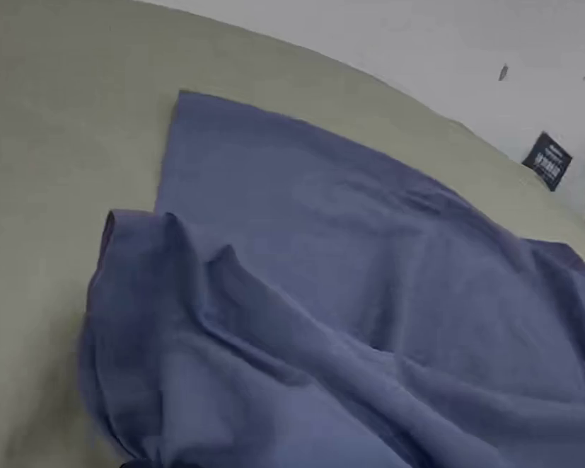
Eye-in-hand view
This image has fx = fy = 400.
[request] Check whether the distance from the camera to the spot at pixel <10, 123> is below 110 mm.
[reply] no
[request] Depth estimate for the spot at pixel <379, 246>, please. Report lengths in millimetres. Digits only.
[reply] 277
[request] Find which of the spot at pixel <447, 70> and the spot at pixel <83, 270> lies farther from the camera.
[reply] spot at pixel <447, 70>
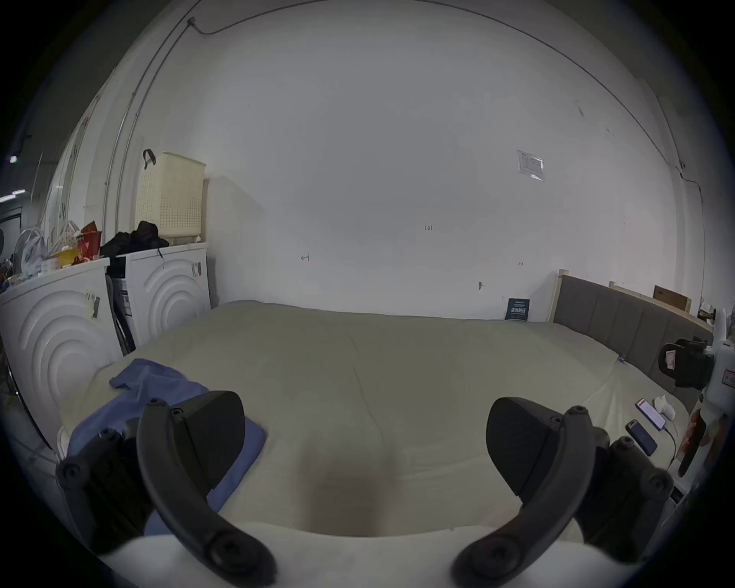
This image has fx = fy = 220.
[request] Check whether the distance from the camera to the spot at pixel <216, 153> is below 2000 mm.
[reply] yes
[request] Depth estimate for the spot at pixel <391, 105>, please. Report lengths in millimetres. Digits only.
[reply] 906
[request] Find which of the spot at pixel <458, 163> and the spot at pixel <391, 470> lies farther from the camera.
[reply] spot at pixel <458, 163>
